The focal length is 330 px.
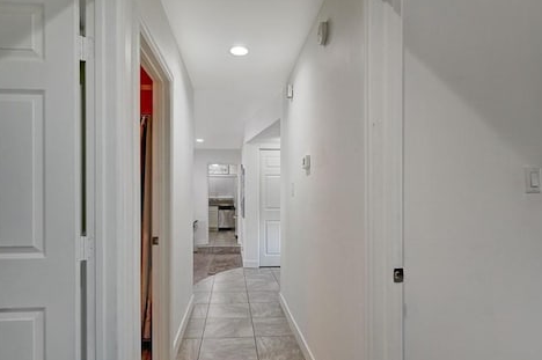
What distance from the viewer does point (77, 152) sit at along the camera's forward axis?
1.21 m

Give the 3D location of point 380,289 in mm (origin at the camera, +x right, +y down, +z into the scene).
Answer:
(434, 443, 1340)

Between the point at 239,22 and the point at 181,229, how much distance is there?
169cm

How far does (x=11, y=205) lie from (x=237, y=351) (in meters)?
2.06

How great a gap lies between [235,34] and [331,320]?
81.6 inches

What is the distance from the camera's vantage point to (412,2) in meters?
1.60

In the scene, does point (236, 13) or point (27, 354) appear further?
point (236, 13)

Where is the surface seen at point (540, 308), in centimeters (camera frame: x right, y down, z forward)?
(123, 59, 157)

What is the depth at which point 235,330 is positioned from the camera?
3014 mm

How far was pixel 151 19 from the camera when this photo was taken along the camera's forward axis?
6.04 ft

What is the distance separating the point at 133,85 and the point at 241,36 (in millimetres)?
1311

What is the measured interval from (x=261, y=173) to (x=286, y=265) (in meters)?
2.49

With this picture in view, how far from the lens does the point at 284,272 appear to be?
3615 millimetres

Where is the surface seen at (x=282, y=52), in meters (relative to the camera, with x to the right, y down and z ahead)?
(0.08, -1.06, 2.86)

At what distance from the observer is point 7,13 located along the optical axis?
1.20 meters

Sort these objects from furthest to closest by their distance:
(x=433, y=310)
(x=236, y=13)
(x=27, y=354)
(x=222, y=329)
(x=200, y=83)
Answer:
(x=200, y=83) → (x=222, y=329) → (x=236, y=13) → (x=433, y=310) → (x=27, y=354)

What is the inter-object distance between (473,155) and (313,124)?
1063 millimetres

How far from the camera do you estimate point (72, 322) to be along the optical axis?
1.17 metres

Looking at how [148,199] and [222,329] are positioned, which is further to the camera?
[222,329]

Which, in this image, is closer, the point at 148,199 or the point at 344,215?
the point at 344,215

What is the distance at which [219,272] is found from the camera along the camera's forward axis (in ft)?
17.6

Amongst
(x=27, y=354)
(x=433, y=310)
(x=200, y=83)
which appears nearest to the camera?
(x=27, y=354)

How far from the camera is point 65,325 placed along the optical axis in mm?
1166
